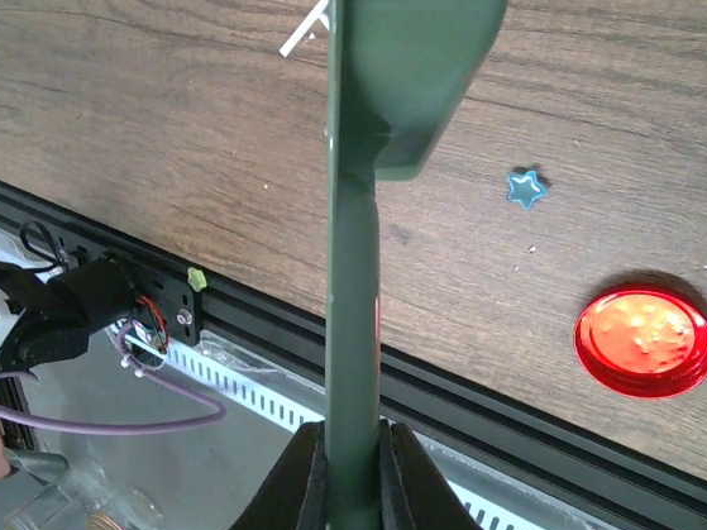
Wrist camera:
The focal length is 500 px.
Q1. What is the depth value of pixel (232, 215)?
A1. Depth: 38.9 cm.

Q2. Straight-line distance, pixel (323, 91) to pixel (232, 215)?
A2. Best guess: 13.0 cm.

Q3. I want to know how far pixel (323, 91) is from the camera.
A3. Looks like 31.0 cm.

Q4. What's the depth to pixel (152, 295)?
A4. Roughly 46.4 cm.

Q5. What depth would a depth sensor at the camera report for pixel (686, 210)?
A5. The camera is 23.8 cm from pixel (686, 210).

Q6. What's the range from the camera to pixel (100, 507)?
A6. Approximately 68.2 cm.

Q7. Along the viewing direction, how far away is pixel (447, 287)?
A7. The depth is 31.7 cm.

